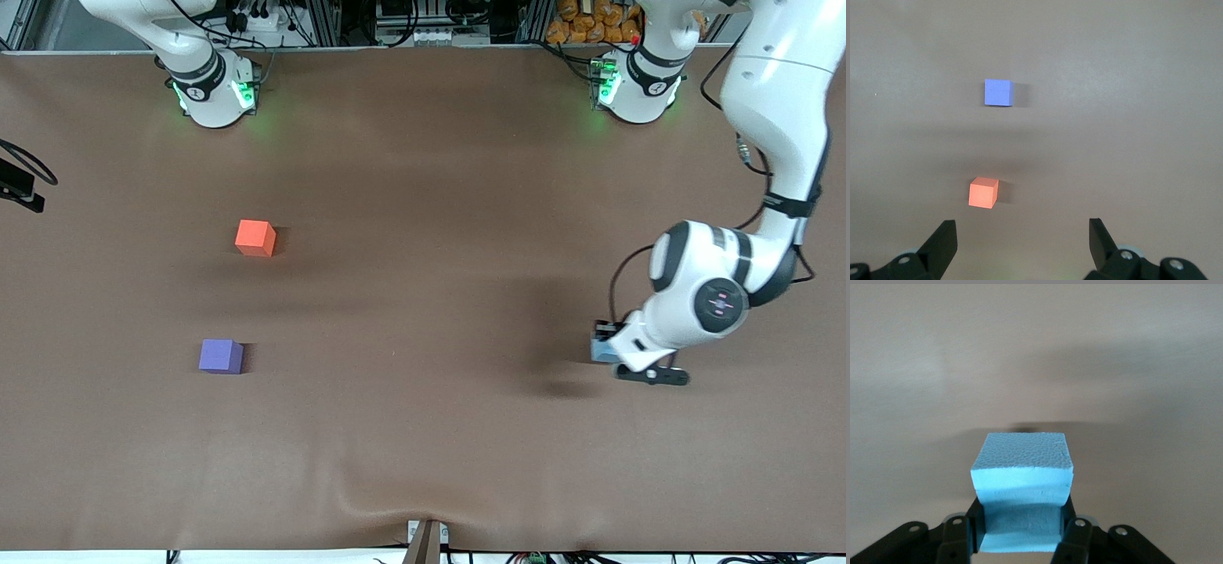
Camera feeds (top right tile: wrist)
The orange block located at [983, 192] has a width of 75 millimetres.
